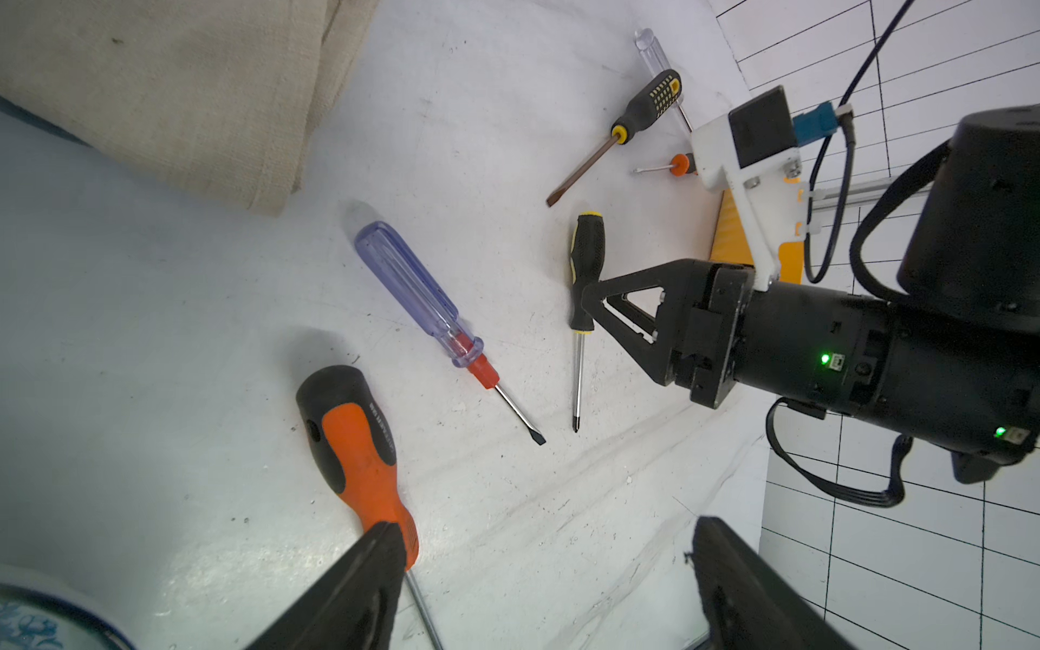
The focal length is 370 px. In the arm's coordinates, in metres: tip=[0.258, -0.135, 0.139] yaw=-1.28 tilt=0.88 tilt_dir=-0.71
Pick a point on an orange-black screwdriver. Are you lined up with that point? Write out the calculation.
Orange-black screwdriver: at (344, 421)
Spot straight below the gripper: (383, 442)
Error right in the image ≈ -0.016 m
Error up in the image ≈ 0.012 m
Image right, in the arm's axes = (cos(yaw), sin(yaw)) = (cos(-1.28), sin(-1.28)) = (0.287, -0.958)
Image up, in the arm's axes = (-sin(yaw), cos(yaw)) = (0.958, 0.287)
Move = error right · image right + error up · image up = -0.016 · (0.287, -0.958) + 0.012 · (0.958, 0.287) = (0.007, 0.019) m
Goal = tip + move = (0.258, -0.135) + (0.007, 0.019) = (0.265, -0.116) m
Distance to move = √(0.007² + 0.019²) = 0.02025 m
Lined up (within 0.02 m)? 0.02025 ≥ 0.02, so no
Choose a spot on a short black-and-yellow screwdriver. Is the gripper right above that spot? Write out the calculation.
Short black-and-yellow screwdriver: at (655, 98)
Spot straight below the gripper: (383, 442)
Error right in the image ≈ 0.234 m
Error up in the image ≈ 0.222 m
Image right, in the arm's axes = (cos(yaw), sin(yaw)) = (cos(-1.28), sin(-1.28)) = (0.287, -0.958)
Image up, in the arm's axes = (-sin(yaw), cos(yaw)) = (0.958, 0.287)
Move = error right · image right + error up · image up = 0.234 · (0.287, -0.958) + 0.222 · (0.958, 0.287) = (0.280, -0.160) m
Goal = tip + move = (0.258, -0.135) + (0.280, -0.160) = (0.538, -0.295) m
Distance to move = √(0.280² + (-0.160)²) = 0.322 m
Lined up (within 0.02 m)? 0.322 ≥ 0.02, so no
